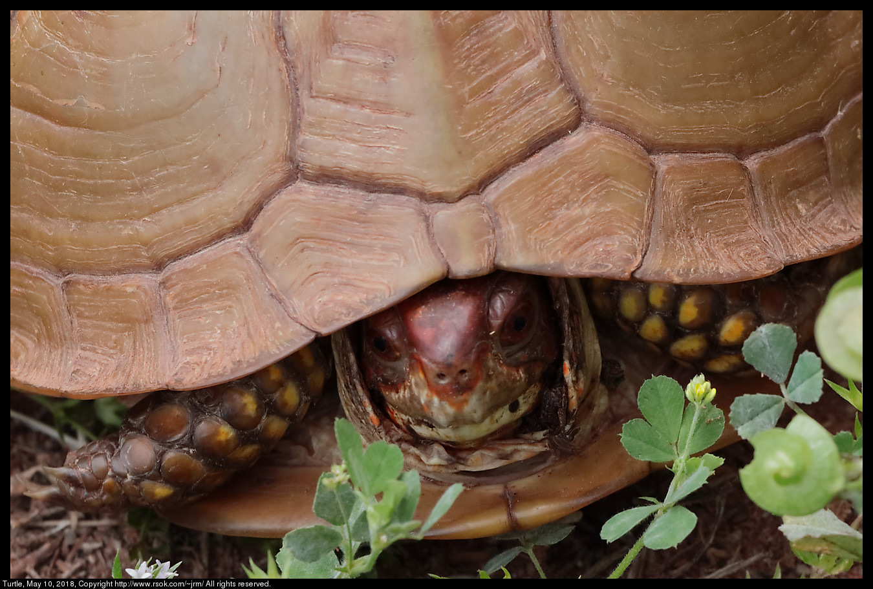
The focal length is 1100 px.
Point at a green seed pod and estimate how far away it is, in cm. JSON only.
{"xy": [793, 469], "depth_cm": 12.0}
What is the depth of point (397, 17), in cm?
15.6
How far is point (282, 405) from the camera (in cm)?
17.7
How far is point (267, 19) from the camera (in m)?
0.160
